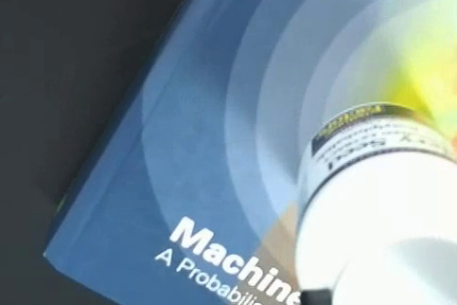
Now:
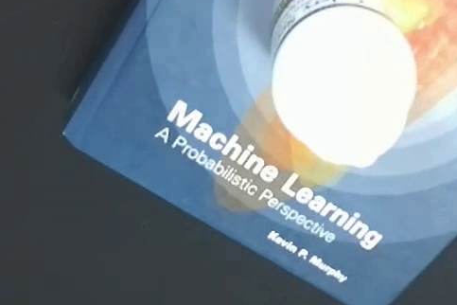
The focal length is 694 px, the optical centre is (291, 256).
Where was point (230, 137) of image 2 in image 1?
[248, 260]
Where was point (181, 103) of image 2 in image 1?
[187, 221]
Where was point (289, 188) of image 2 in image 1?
out of view
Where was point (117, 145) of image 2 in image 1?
[110, 269]
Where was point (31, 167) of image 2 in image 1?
[18, 280]
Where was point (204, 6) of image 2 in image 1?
[214, 107]
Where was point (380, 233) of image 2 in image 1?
out of view
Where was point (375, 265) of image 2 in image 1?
out of view
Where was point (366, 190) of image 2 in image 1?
out of view
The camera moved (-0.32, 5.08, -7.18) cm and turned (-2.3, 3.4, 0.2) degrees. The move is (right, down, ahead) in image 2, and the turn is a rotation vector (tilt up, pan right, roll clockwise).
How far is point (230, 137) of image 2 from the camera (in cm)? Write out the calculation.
In image 1: (248, 260)
Lens distortion: small
Without the rotation = (248, 260) rotated by (2.3, -3.4, -0.2) degrees = (206, 232)
Disparity in y = 232 − 137 = 95 px
Pixels from centre = 232 − 256 = -24 px
Depth = (focal length × move down − pixels from centre × move ahead) / disparity = (694 × 5.08 − (-24) × (-7.18)) / 95 = (3525.52 − 172.32) / 95 = 3353.2 / 95 = 35.3 cm
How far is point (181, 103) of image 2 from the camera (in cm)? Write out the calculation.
In image 1: (187, 221)
Lens distortion: small
Without the rotation = (187, 221) rotated by (2.3, -3.4, -0.2) degrees = (144, 193)
Disparity in y = 193 − 103 = 90 px
Pixels from centre = 193 − 256 = -63 px
Depth = (focal length × move down − pixels from centre × move ahead) / disparity = (694 × 5.08 − (-63) × (-7.18)) / 90 = (3525.52 − 452.34) / 90 = 3073.18 / 90 = 34.1 cm
